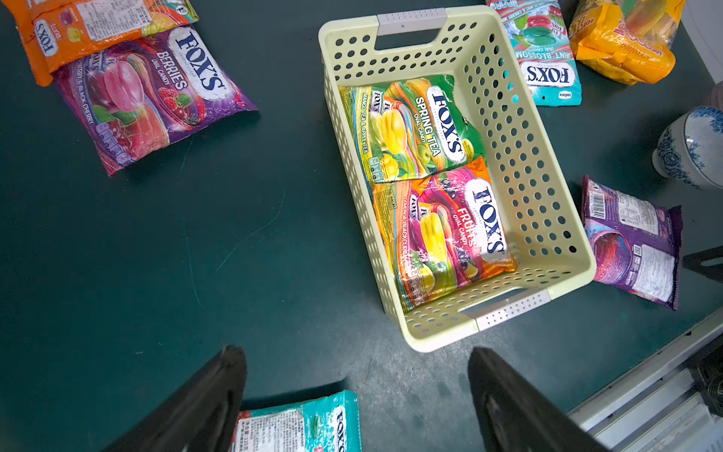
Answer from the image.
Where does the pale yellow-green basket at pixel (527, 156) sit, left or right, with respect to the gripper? Right.
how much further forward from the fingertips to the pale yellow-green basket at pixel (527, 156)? About 219 millimetres.
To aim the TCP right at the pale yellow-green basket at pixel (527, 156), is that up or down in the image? Up.
